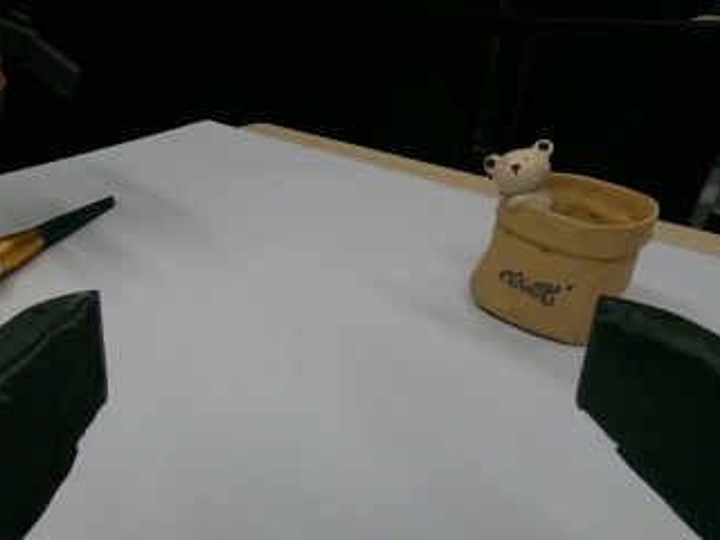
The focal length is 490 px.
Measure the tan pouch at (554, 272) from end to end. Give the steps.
Real span ≈ 10.0 cm
Edges: (532, 332), (590, 178)
Apparent span = √((590 − 532)² + (332 − 178)²) = 165 px
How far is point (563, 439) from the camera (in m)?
0.222
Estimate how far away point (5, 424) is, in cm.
6.0
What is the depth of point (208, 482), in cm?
21.0
